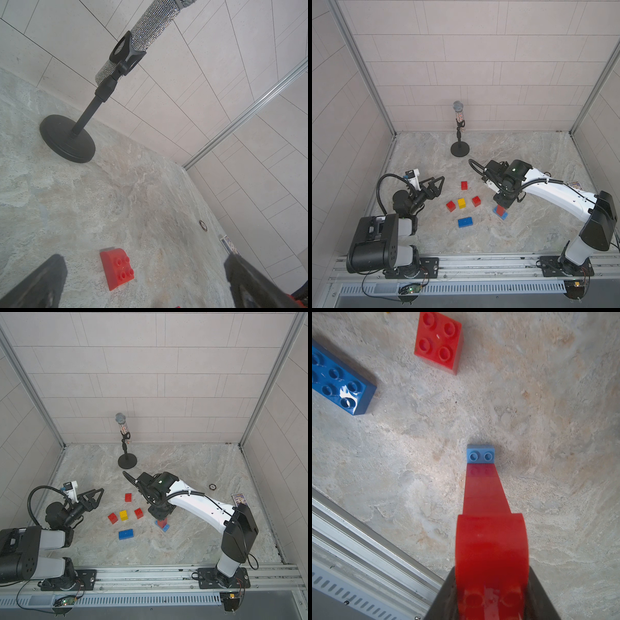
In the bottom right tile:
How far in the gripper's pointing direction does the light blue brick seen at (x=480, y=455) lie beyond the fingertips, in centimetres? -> 12.1
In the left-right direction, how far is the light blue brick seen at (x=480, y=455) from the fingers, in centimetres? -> left: 1.4
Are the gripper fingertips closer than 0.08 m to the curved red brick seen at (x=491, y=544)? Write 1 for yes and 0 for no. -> 1
